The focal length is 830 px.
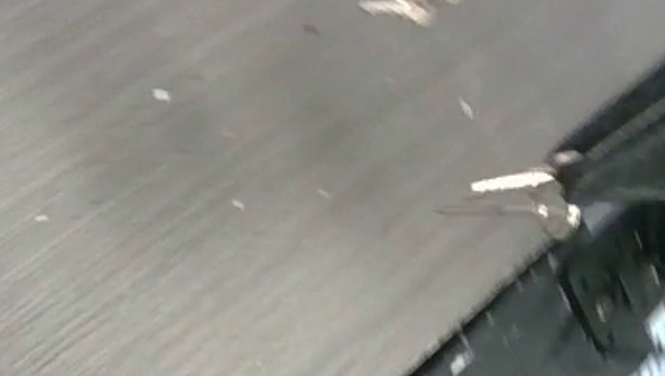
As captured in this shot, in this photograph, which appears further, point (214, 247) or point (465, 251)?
point (465, 251)

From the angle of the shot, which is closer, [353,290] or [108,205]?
[108,205]

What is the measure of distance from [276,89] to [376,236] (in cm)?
9.3

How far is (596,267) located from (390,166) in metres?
0.160

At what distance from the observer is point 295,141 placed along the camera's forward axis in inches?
16.72

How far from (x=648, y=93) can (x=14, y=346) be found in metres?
0.255

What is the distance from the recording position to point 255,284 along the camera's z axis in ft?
1.318

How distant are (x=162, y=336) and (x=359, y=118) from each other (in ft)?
0.516

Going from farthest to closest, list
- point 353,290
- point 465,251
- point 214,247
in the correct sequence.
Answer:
point 465,251, point 353,290, point 214,247

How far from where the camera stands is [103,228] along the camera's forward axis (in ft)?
1.187

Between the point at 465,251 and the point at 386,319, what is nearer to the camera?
the point at 386,319

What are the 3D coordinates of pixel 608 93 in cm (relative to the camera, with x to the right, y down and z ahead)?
(17.5, -5.8, 56.2)

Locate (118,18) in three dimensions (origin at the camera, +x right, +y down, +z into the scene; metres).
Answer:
(-0.097, -0.076, 0.378)

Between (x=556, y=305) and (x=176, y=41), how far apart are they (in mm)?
277

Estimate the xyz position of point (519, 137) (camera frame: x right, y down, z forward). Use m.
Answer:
(0.109, -0.028, 0.514)

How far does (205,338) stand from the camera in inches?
15.09

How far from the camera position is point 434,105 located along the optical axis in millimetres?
479

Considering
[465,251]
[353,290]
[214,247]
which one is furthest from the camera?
[465,251]

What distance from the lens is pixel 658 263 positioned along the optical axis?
1.810 feet

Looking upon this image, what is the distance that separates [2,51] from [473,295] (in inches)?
11.09

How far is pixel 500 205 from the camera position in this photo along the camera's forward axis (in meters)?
0.498

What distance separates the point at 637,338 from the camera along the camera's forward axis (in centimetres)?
54.2

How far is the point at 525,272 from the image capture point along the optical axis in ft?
1.658
